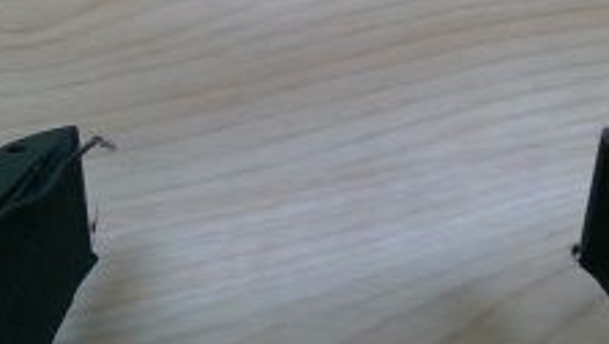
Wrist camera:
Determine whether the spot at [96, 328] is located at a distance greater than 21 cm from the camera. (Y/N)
N
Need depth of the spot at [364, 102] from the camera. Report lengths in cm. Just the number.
13.3
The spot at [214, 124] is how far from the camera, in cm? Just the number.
12.6
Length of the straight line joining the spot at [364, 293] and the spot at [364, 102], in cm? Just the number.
4.3
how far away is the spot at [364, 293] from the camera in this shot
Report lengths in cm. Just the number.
11.4
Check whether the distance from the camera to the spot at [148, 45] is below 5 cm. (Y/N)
N
